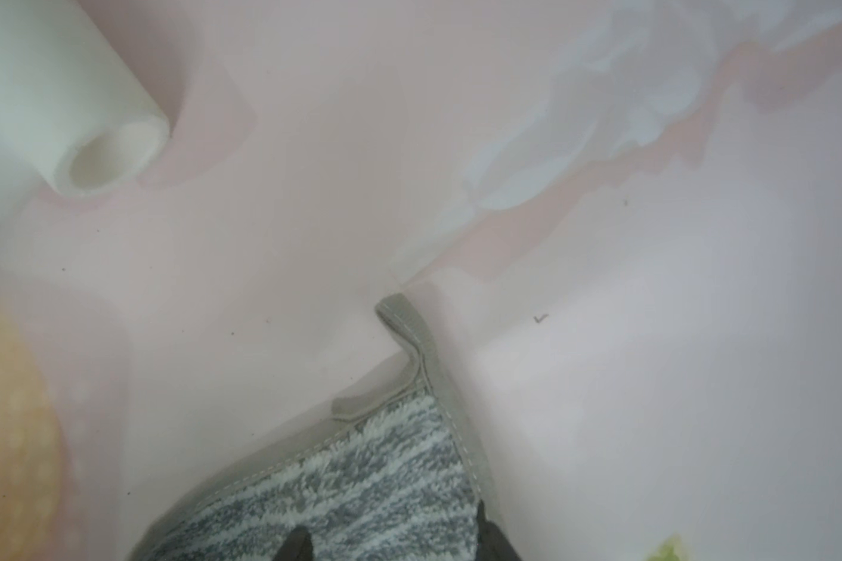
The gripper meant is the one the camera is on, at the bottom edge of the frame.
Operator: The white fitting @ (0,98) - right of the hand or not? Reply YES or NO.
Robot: NO
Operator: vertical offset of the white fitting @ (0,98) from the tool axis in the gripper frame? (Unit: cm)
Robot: 9.0 centimetres up
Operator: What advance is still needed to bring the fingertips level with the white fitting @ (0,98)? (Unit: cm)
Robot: about 4.3 centimetres
